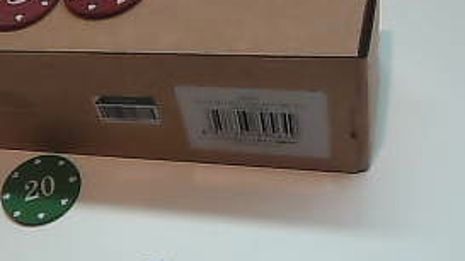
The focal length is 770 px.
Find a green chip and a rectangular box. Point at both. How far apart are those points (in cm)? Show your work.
Green chip: pixel (41, 186), depth ≈ 36.0 cm
Rectangular box: pixel (74, 57), depth ≈ 31.2 cm
Offset in the image plane ≈ 5.4 cm
Depth offset = 36.0 - 31.2 = 4.8 cm
Straight-line distance = √(offset in the image plane² + depth offset²) = √(5.4² + 4.8²) = 7.2 cm
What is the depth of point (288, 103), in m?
0.299
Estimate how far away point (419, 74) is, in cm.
34.4
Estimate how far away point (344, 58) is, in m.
0.273
